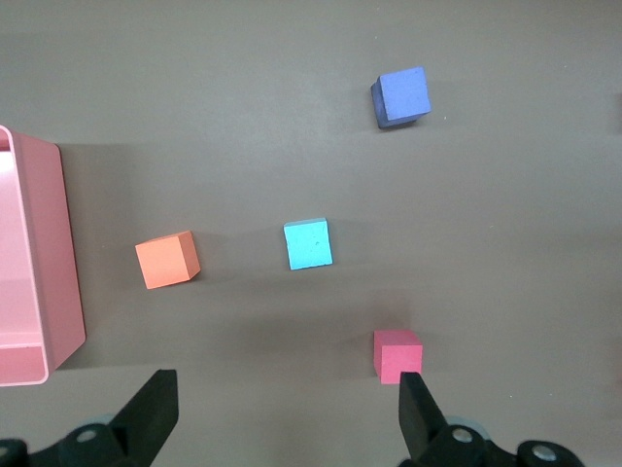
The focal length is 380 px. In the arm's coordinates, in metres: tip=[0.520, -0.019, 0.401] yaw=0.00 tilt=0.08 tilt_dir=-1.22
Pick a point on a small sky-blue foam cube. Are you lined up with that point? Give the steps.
Small sky-blue foam cube: pixel (307, 240)
Where the gripper would land: (299, 243)
Error right in the picture ≈ 0.010 m
Error up in the picture ≈ 0.003 m
Picture right, in the arm's axes = (cos(yaw), sin(yaw)) = (cos(0.00), sin(0.00)) = (1.000, 0.000)
Picture up, in the arm's axes = (-sin(yaw), cos(yaw)) = (0.000, 1.000)
Move = error right × picture right + error up × picture up = 0.010 × (1.000, 0.000) + 0.003 × (0.000, 1.000) = (0.010, 0.003) m
Goal = tip + move = (0.520, -0.019) + (0.010, 0.003) = (0.530, -0.016) m
Length of the move = √(0.010² + 0.003²) = 0.010 m
Lined up (within 0.02 m)? 0.010 < 0.02, so yes
